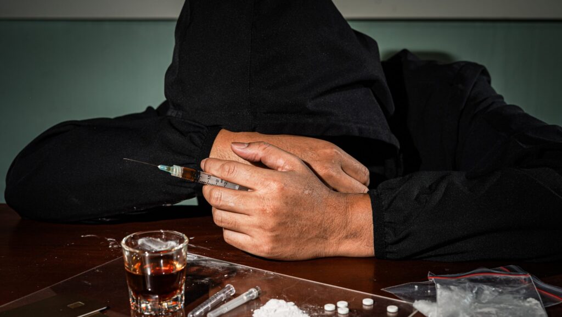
What's the span of the ice cube along its longest direction?
[1] 3.5 centimetres [2] 1.7 centimetres [3] 0.8 centimetres
[1]
Give an estimate of the overall length of the syringe needle.
[1] 3.7 centimetres [2] 11.8 centimetres [3] 6.6 centimetres
[1]
